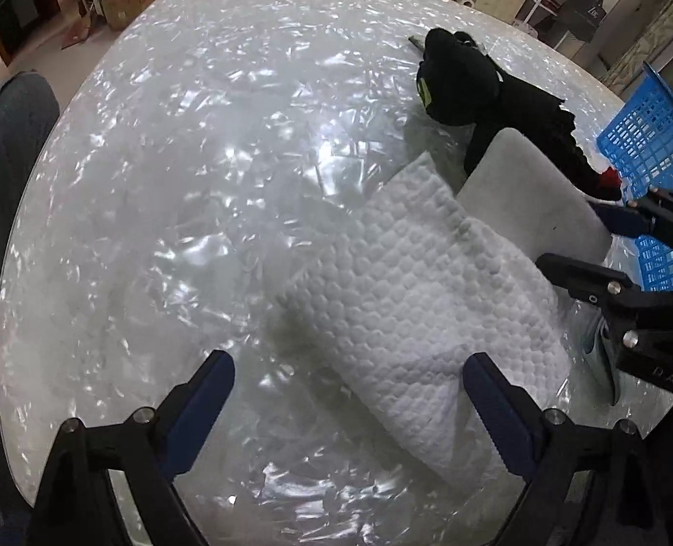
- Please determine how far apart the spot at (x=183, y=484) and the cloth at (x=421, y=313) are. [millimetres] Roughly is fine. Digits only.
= 131
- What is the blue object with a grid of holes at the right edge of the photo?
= It is a plastic basket.
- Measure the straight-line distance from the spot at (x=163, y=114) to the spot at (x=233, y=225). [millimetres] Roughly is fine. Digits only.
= 101
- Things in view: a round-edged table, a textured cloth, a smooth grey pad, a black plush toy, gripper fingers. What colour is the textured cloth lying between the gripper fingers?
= White
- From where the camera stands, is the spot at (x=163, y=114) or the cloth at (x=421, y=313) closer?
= cloth at (x=421, y=313)
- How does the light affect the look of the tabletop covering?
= It makes bright, scattered reflections across the shiny, crinkled surface.
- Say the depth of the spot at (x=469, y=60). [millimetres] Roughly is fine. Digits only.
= 116
